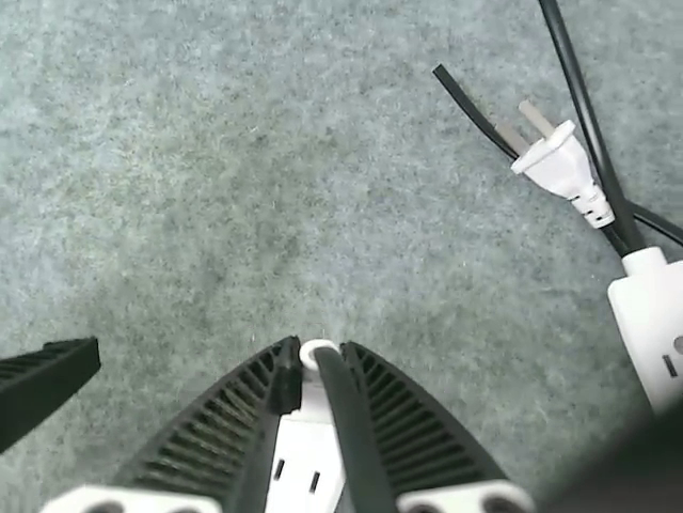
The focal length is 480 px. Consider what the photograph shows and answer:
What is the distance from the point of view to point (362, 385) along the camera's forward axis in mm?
106

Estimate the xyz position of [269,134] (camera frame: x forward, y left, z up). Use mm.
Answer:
(207, 36, 53)

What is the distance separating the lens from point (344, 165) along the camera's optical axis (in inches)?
7.84

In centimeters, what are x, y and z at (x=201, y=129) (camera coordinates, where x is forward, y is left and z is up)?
(21.2, 6.6, 5.6)

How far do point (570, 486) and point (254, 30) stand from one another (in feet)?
0.73

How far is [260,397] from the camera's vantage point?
102 millimetres

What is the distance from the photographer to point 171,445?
0.08m

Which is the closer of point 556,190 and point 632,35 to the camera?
point 556,190

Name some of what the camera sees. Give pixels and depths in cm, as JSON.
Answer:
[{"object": "loose plug", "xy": [557, 162], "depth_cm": 16.8}, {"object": "outlet socket", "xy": [304, 460], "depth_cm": 16.1}]

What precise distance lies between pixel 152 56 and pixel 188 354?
0.459 feet

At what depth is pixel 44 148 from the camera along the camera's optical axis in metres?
0.22

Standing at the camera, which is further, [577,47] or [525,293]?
[577,47]

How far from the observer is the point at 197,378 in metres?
0.18

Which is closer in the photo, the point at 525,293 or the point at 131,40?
the point at 525,293

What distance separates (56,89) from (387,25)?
0.517 ft

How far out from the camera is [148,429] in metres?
0.18

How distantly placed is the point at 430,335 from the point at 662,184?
0.341 ft

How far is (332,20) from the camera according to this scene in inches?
8.57
